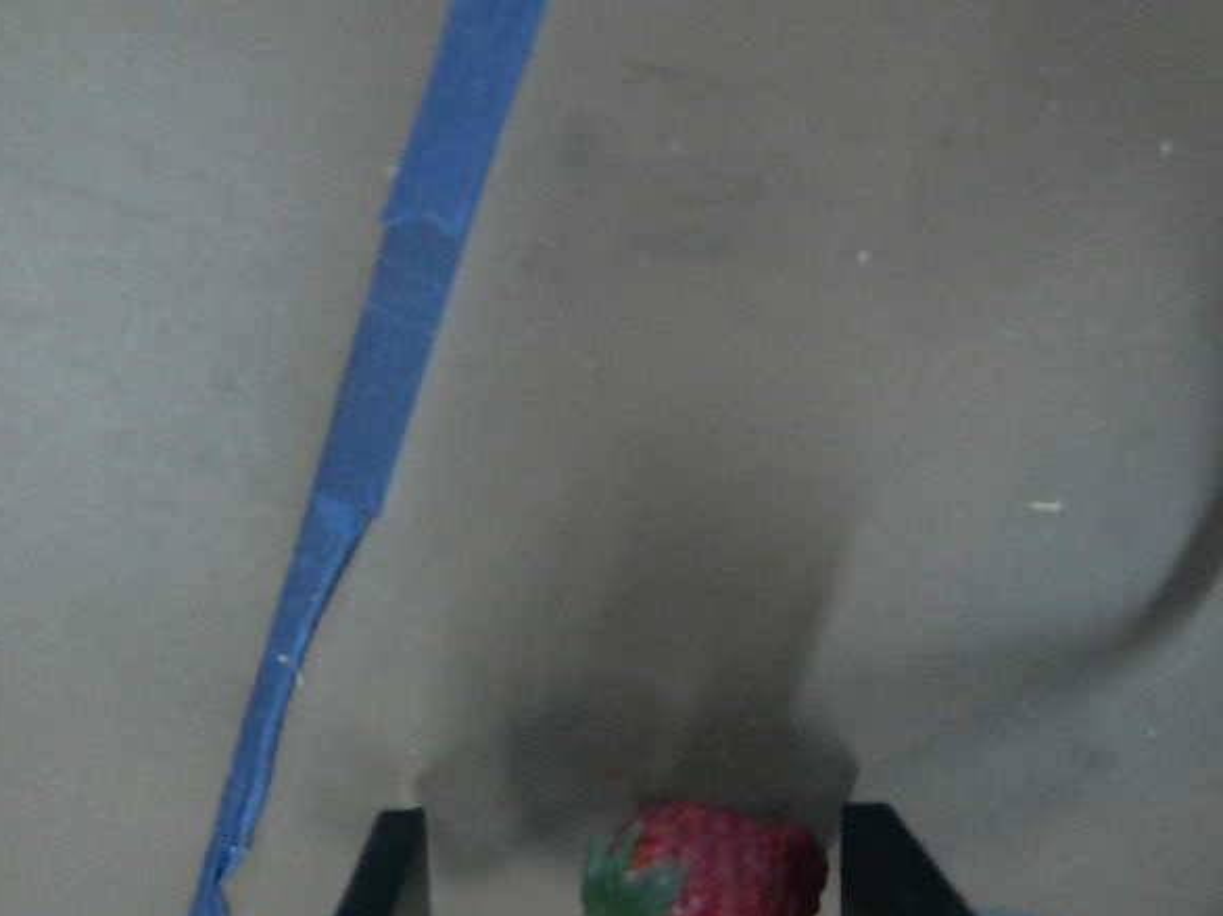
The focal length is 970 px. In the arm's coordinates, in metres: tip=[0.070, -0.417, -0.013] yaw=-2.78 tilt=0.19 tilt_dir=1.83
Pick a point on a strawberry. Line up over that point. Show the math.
Strawberry: at (702, 898)
Going straight down, the gripper lands at: (631, 852)
Gap right in the image ≈ 0.009 m
Gap up in the image ≈ 0.013 m (measured parallel to the ground, though from here the point appears below the landing spot)
Image right, in the arm's axes = (cos(yaw), sin(yaw)) = (cos(-2.78), sin(-2.78)) = (-0.935, -0.354)
Image up, in the arm's axes = (-sin(yaw), cos(yaw)) = (0.354, -0.935)
Move = gap right × image right + gap up × image up = 0.009 × (-0.935, -0.354) + 0.013 × (0.354, -0.935) = (-0.004, -0.015) m
Goal = tip + move = (0.070, -0.417) + (-0.004, -0.015) = (0.066, -0.432) m
Length of the move = √((-0.004)² + (-0.015)²) = 0.016 m
Lined up before moving (within 0.02 m)? 0.016 < 0.02, so yes
